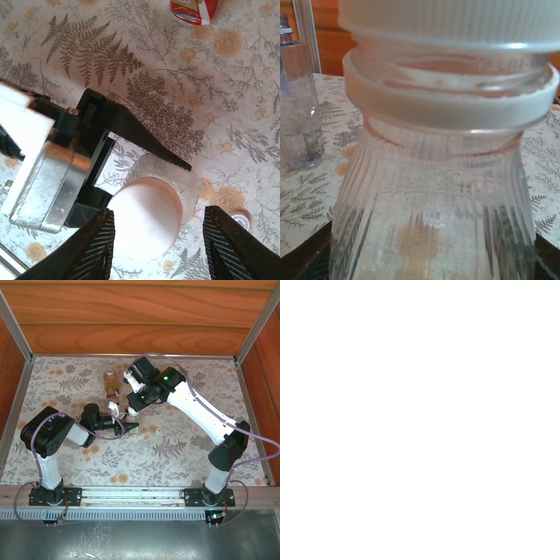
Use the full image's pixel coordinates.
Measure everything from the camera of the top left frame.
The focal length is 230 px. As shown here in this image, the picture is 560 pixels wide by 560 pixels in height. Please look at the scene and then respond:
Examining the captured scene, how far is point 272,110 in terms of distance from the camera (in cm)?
29.4

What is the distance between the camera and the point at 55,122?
0.114 meters

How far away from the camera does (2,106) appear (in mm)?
107

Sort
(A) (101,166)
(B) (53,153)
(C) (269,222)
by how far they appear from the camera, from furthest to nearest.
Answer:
(C) (269,222)
(A) (101,166)
(B) (53,153)

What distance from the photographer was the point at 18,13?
0.357 meters

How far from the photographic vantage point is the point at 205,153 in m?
0.308

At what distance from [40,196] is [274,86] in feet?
1.016

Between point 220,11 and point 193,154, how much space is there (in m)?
0.202

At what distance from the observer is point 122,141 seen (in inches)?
12.90

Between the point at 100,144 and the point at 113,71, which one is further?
the point at 113,71

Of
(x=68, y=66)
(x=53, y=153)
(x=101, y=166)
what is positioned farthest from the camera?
(x=68, y=66)

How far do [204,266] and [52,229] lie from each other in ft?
0.882

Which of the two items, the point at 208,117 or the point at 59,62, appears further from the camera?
the point at 59,62

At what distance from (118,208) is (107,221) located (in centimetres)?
2.6

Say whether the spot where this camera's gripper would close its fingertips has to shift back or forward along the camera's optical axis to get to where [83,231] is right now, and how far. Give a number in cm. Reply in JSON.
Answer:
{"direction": "back", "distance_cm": 2.3}

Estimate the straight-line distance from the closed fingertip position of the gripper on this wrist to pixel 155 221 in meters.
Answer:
0.019

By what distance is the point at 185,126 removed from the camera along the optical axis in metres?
0.313

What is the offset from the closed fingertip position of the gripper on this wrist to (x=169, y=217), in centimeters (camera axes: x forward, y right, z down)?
(1.8, 0.7, 0.6)

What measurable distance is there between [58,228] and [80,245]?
0.055 metres

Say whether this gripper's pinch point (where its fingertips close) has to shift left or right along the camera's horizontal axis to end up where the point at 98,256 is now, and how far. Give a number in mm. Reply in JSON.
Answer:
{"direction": "left", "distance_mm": 23}

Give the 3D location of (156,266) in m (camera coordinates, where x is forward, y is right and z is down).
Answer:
(0.317, 0.024, 0.179)

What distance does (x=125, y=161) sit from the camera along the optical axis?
1.071ft

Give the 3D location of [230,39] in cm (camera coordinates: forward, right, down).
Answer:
(30.4, 12.5, -13.8)

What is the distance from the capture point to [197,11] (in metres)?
0.280

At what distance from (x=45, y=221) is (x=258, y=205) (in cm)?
28.1

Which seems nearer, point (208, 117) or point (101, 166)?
point (101, 166)

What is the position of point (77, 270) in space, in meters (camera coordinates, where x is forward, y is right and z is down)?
(0.061, -0.017, 0.035)
